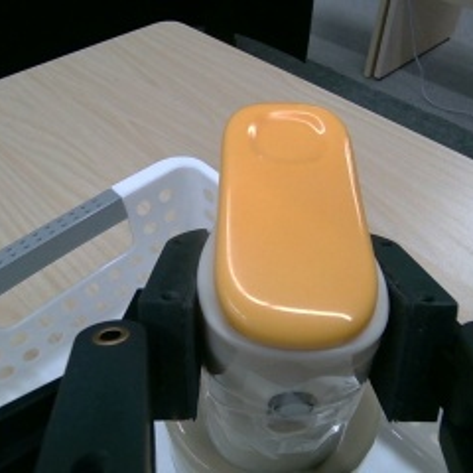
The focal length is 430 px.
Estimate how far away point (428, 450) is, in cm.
19.4
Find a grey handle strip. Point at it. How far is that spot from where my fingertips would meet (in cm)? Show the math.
Where the fingertips would meet: at (271, 261), depth ≈ 11.2 cm
Grey handle strip: at (10, 265), depth ≈ 18.7 cm
Forward = object depth - fingertip depth = 18.7 - 11.2 = 7.5 cm
Right of the fingertips ≈ -10.8 cm
Down from the fingertips ≈ 0.6 cm
Straight-line distance = sqrt(forward^2 + right^2 + down^2) = sqrt(7.5^2 + (-10.8)^2 + 0.6^2) = 13.2 cm
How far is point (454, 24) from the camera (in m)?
1.805
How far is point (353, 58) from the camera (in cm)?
174.8
